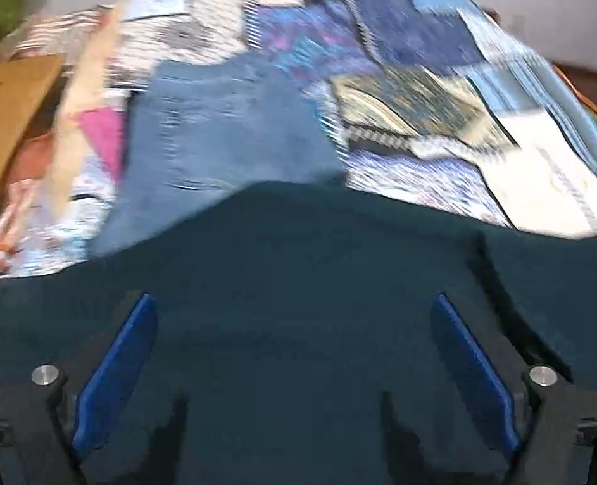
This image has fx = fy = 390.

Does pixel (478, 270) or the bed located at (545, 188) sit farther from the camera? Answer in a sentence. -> The bed located at (545, 188), it's more distant.
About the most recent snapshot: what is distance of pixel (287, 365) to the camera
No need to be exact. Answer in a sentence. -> Its depth is about 8 inches.
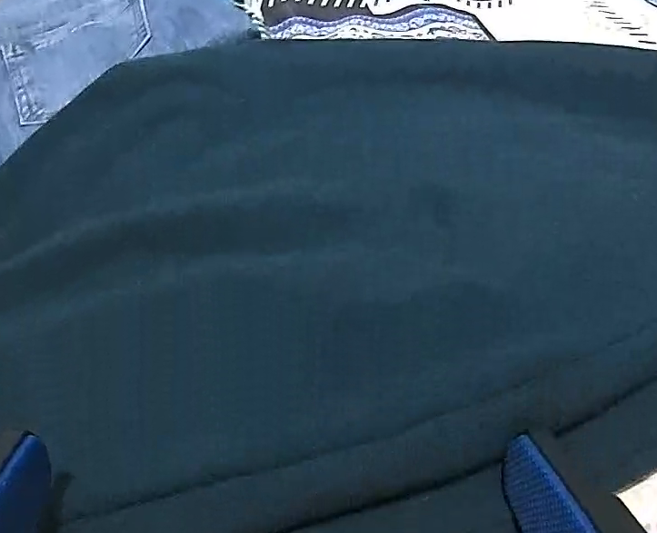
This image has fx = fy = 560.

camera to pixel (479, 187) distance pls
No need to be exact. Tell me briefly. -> Roughly 7 inches from the viewpoint.
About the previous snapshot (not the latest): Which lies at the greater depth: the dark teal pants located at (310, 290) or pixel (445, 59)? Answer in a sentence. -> Pixel (445, 59) is the more distant one.
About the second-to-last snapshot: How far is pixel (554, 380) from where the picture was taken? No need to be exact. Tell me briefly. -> 3 inches or so.
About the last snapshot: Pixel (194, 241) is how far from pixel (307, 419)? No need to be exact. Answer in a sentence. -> I'd say 3 inches.
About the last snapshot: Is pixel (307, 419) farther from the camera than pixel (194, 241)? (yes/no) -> no
